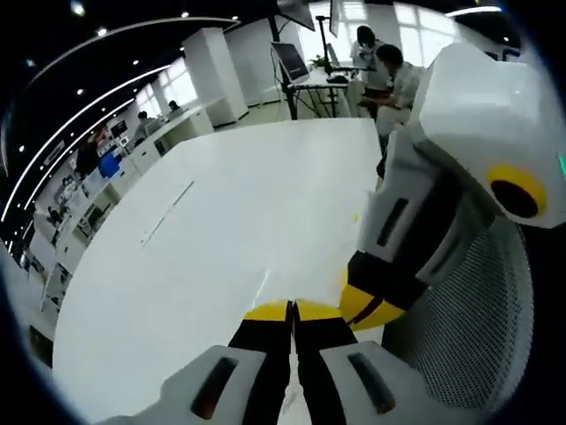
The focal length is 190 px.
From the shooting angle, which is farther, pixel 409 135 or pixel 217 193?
pixel 217 193

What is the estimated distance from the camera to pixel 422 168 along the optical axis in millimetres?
70

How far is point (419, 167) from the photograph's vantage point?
7.0 cm

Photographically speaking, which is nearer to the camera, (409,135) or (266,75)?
(409,135)

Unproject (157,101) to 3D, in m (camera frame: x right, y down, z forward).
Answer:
(-4.062, -3.463, 3.999)

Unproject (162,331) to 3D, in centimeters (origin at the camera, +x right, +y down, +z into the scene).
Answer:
(-23.1, 21.8, 23.3)

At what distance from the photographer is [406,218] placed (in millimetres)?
82

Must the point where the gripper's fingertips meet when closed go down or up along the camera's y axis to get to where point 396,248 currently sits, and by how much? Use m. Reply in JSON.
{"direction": "up", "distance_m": 0.031}

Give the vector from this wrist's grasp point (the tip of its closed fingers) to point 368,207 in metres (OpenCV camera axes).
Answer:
(0.043, -0.053, -0.035)

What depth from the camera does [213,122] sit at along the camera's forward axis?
4121 millimetres

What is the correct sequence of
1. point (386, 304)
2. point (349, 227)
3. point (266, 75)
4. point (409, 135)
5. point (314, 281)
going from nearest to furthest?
point (409, 135) → point (386, 304) → point (314, 281) → point (349, 227) → point (266, 75)

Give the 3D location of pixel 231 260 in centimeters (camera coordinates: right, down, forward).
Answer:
(-10.3, 8.7, 32.1)

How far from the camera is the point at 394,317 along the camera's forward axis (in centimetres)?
10.3

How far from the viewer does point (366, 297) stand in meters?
0.10

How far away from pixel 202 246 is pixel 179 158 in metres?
0.68

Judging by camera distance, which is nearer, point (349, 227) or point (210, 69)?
point (349, 227)

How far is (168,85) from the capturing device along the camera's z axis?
3618 millimetres

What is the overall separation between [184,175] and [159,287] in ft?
1.54

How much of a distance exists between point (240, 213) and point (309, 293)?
23.3 cm

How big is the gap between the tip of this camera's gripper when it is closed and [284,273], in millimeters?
164

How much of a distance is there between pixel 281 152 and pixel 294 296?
1.423 feet

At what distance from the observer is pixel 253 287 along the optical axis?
0.906 ft

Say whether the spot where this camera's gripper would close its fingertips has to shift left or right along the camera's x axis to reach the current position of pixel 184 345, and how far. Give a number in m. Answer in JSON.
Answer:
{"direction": "left", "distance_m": 0.168}

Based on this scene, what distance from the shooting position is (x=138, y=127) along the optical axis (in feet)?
8.83

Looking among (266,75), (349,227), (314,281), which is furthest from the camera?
(266,75)

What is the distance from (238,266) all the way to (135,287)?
29.4 cm

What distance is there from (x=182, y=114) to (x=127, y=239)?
3875mm
